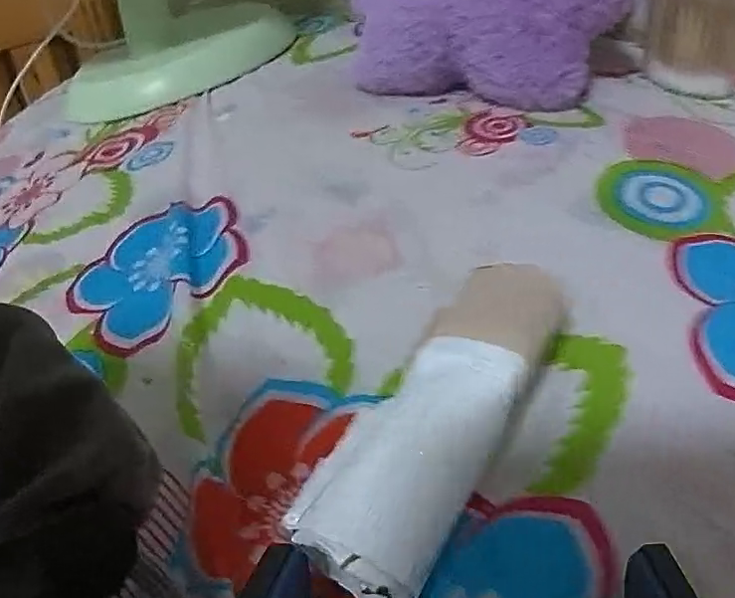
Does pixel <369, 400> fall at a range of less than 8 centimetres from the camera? No.
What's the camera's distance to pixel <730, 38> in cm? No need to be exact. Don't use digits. Twenty-five centimetres.
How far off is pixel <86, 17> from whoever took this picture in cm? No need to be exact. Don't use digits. Fifty-one centimetres.
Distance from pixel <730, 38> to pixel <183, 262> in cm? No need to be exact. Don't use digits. Twenty-eight centimetres.
